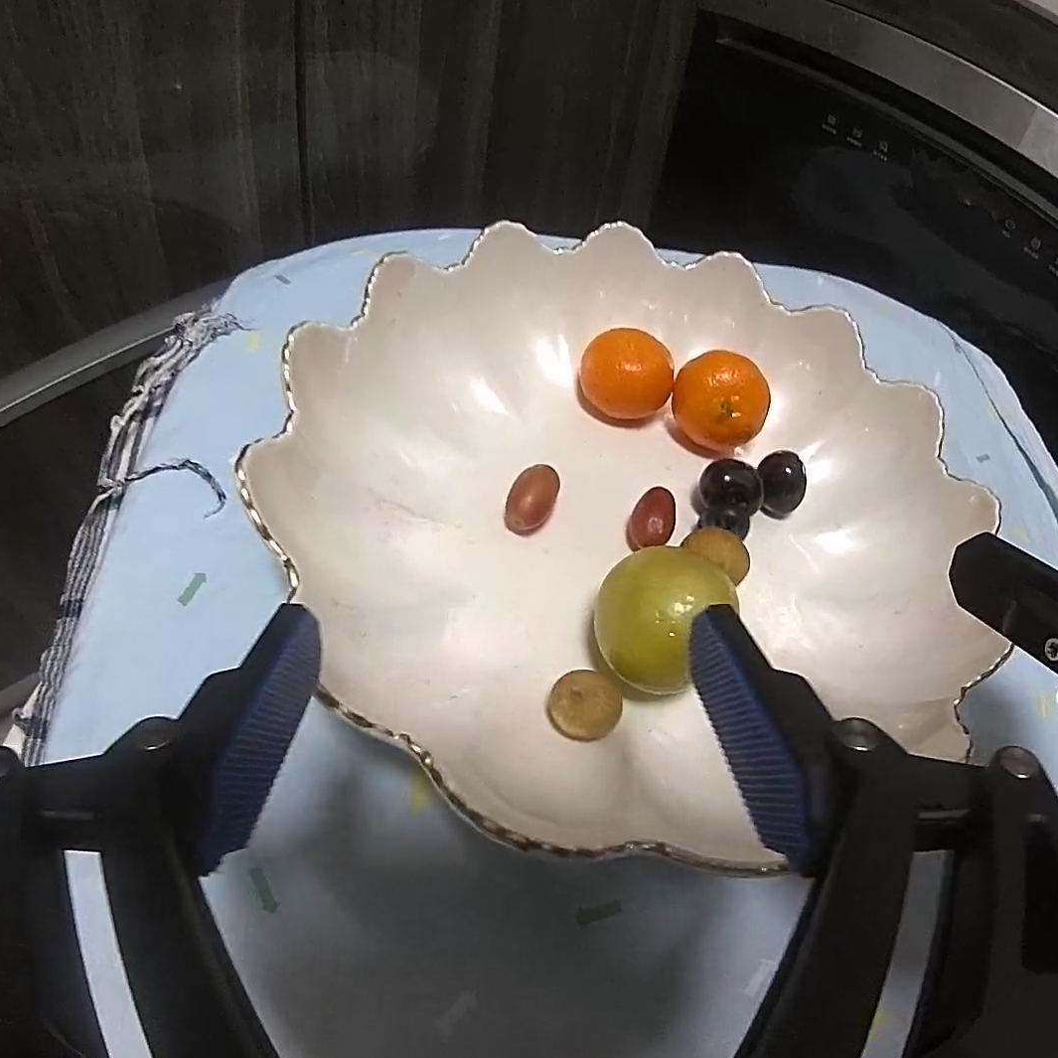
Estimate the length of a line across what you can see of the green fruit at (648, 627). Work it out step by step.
Actual span ~ 4.6 cm
Edges: (617, 676), (695, 554)
Apparent span = sqrt((695 - 617)**2 + (676 - 554)**2) = 145 px
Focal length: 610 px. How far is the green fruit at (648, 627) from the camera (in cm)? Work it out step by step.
Depth = focal length * actual span / apparent span = 610 * 4.6 / 145 = 19.4 cm
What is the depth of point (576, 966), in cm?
13.7
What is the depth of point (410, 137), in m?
0.46
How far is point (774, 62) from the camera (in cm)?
45.3
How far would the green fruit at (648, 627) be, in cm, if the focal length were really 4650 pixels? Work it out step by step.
Depth = focal length * actual span / apparent span = 4650 * 4.6 / 145 = 147.5 cm
